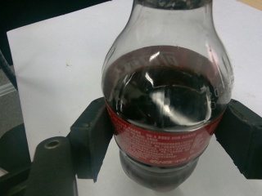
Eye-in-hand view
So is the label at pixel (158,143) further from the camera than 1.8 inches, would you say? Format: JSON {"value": true}
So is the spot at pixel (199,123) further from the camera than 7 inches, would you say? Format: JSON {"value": false}
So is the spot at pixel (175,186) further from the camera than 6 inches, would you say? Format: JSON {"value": false}
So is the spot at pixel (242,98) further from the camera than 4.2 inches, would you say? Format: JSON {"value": true}
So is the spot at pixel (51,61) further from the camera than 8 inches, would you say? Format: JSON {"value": true}
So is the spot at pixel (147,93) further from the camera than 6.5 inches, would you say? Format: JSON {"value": false}
